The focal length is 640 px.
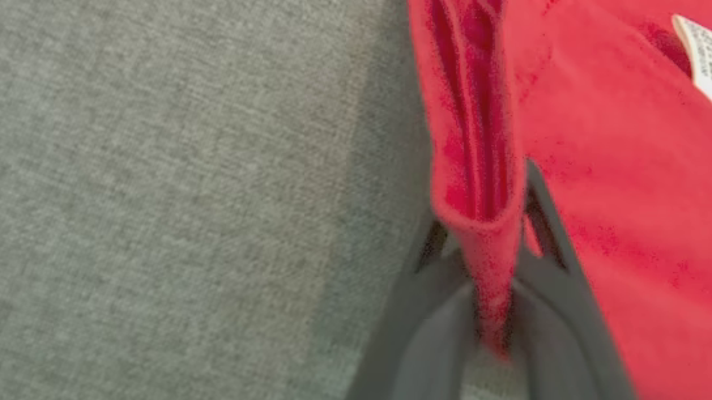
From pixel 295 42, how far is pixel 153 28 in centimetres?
2.7

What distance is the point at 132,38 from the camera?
0.125 metres

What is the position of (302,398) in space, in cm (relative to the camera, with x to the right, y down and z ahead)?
(-0.9, 3.6, 12.5)

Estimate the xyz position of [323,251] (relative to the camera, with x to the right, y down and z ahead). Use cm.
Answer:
(-0.6, 1.0, 13.0)

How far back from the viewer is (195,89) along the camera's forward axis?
12.7 cm

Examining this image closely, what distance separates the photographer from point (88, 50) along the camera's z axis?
12.3 cm

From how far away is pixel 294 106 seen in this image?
132mm

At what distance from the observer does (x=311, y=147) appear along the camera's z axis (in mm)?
132

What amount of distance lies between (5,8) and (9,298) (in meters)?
0.050

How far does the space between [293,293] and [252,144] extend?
0.030 meters

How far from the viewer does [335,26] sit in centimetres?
13.8

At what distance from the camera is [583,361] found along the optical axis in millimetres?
69

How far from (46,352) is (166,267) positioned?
0.072 feet

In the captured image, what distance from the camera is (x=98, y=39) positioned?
124mm

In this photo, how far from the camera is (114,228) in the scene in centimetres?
12.0

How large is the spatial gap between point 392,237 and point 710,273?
7.7cm

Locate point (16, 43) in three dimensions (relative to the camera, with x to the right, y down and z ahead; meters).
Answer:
(-0.059, -0.028, 0.120)
